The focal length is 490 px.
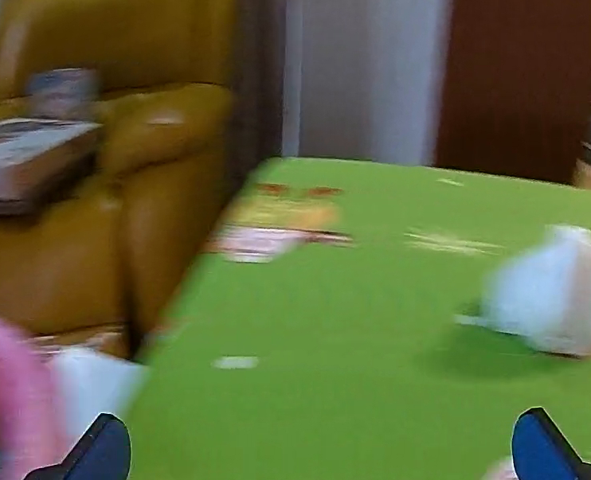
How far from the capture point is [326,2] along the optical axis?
1389 millimetres

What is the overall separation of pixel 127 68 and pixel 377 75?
0.754 metres

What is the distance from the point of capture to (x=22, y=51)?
1318mm

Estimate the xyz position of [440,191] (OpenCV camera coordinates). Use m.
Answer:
(0.143, -0.050, 0.473)

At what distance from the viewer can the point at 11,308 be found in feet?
2.907

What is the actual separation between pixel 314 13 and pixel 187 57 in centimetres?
40.7

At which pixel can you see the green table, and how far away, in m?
(321, 317), 0.301 m

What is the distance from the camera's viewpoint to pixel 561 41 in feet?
2.151

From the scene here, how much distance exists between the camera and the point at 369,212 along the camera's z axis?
43.0cm

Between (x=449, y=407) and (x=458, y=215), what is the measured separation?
0.760ft

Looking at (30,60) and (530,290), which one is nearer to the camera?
(530,290)

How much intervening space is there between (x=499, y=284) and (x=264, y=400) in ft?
0.530

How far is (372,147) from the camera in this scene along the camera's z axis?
155.3 centimetres

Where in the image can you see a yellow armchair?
(99, 157)

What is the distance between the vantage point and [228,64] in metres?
1.442

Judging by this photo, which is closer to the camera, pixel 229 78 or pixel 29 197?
pixel 29 197

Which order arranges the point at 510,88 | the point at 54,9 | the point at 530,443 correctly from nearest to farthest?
the point at 530,443 < the point at 510,88 < the point at 54,9

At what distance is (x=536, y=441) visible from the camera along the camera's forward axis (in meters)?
0.091

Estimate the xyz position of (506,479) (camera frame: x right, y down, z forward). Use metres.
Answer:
(0.096, 0.108, 0.190)
